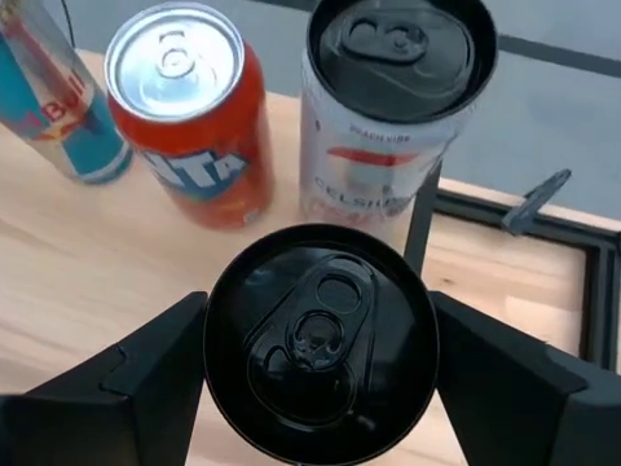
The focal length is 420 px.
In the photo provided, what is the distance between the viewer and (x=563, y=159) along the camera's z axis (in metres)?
1.392

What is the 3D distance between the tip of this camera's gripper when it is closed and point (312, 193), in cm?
8.7

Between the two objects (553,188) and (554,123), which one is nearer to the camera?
(553,188)

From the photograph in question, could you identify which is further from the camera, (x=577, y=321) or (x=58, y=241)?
(x=577, y=321)

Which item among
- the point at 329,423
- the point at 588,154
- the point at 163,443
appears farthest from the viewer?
the point at 588,154

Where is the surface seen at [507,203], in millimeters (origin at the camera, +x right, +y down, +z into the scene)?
(192, -28, 424)

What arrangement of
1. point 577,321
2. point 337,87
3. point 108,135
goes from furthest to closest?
point 577,321
point 108,135
point 337,87

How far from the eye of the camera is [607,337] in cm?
38.2

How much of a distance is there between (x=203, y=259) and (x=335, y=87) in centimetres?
16.8

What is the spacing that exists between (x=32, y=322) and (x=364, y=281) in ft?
0.778

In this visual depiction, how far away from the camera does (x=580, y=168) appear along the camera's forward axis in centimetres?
138.4

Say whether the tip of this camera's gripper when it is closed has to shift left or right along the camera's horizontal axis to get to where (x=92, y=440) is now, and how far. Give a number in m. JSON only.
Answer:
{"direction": "left", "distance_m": 0.029}

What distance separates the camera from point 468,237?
16.73 inches

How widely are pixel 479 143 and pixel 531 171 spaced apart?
18.2 centimetres

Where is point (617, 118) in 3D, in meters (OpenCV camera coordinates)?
(1.008, -0.377, 1.444)

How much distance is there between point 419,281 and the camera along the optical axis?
0.098m

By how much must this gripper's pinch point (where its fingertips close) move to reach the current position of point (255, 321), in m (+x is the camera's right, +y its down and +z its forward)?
(-0.016, 0.002, -0.012)

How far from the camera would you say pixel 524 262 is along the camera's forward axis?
1.376 feet

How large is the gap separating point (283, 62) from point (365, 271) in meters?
1.518

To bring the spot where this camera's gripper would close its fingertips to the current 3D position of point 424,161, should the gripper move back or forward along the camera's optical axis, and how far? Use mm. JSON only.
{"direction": "forward", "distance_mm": 28}

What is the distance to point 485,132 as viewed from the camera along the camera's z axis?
1416 millimetres

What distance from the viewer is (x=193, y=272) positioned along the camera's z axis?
0.256 m

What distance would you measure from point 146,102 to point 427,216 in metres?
0.157

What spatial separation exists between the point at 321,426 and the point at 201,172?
0.120 meters

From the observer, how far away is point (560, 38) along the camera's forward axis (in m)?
1.537

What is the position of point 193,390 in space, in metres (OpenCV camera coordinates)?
(-0.025, 0.033, 0.086)

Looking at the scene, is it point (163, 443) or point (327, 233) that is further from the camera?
point (327, 233)
